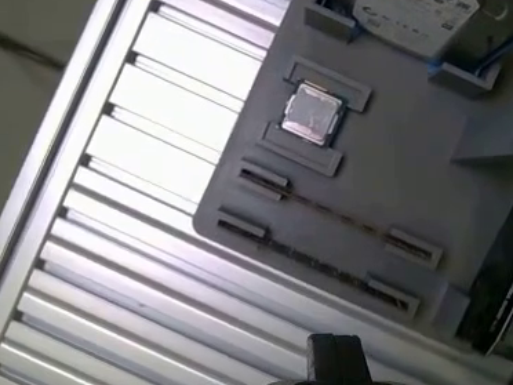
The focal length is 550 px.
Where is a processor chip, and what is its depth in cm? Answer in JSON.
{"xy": [312, 115], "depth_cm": 35.9}
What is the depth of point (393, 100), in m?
0.37
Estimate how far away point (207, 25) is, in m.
0.38
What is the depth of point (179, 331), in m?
0.38
